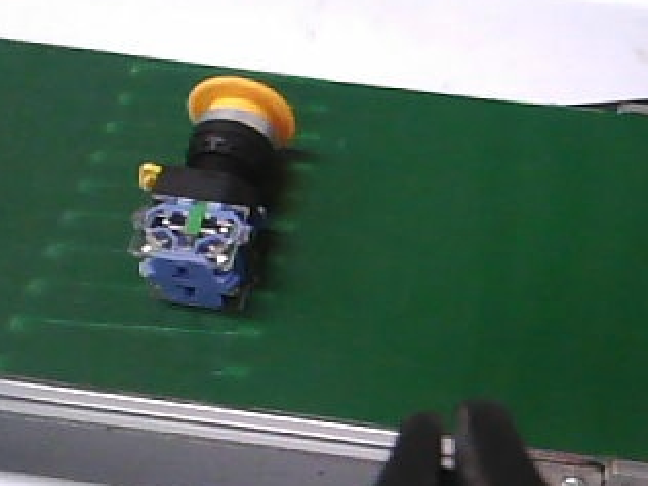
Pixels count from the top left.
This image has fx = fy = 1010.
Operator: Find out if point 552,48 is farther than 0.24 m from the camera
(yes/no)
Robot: yes
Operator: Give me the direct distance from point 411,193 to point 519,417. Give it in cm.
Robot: About 9.6 cm, straight-line.
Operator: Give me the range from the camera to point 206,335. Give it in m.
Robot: The depth is 0.333 m.
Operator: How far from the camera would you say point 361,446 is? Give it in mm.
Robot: That's 311 mm.
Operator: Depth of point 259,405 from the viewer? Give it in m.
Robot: I'd say 0.317 m.
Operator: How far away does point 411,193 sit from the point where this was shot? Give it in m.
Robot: Somewhere near 0.365 m.
